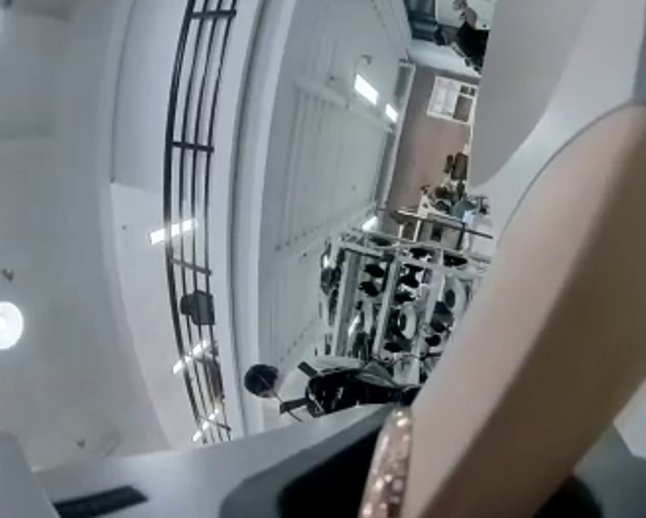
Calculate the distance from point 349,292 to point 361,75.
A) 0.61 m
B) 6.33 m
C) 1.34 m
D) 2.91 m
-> D
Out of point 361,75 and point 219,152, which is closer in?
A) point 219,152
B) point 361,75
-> A
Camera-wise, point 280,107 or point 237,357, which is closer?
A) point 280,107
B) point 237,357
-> A
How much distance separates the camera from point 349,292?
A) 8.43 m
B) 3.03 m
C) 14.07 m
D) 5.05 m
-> B
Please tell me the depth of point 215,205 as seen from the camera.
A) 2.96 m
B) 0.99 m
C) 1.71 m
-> A
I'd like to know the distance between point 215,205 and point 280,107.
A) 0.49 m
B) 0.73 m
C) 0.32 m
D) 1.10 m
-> D
